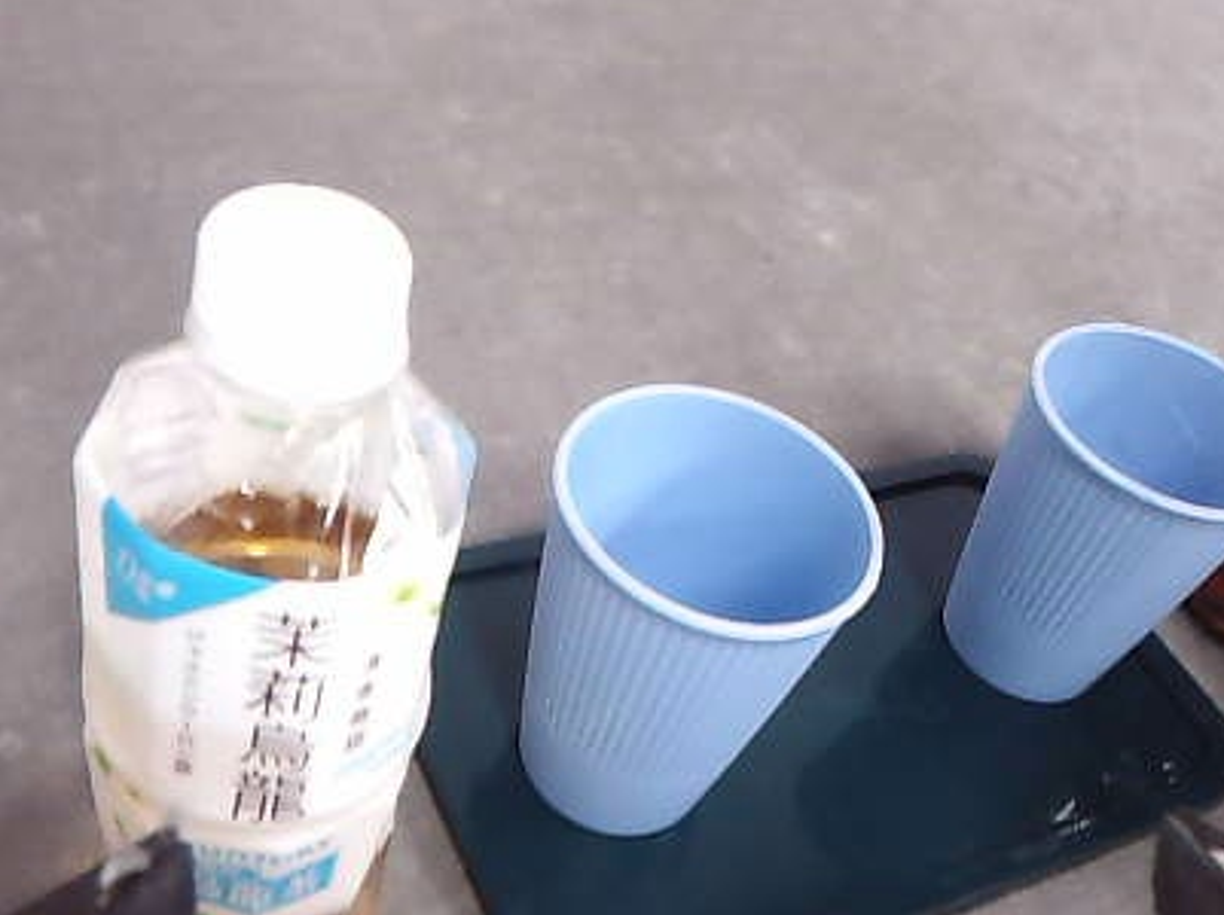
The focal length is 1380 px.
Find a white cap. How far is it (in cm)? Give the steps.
Pixel: (300, 266)
Edges: (194, 290), (408, 298)
Size in pixels = sqrt((408 - 194)^2 + (298 - 290)^2) = 214 px
Real size: about 3.0 cm
Depth = focal length * real size / size in pixels = 1380 * 3.0 / 214 = 19.3 cm
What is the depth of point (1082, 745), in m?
0.464
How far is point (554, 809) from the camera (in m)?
0.391
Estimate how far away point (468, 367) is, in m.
0.520
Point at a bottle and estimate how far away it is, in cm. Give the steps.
Pixel: (267, 468)
Edges: (82, 582), (430, 648)
Size in pixels = sqrt((430 - 82)^2 + (648 - 582)^2) = 354 px
Real size: about 5.7 cm
Depth = focal length * real size / size in pixels = 1380 * 5.7 / 354 = 22.2 cm
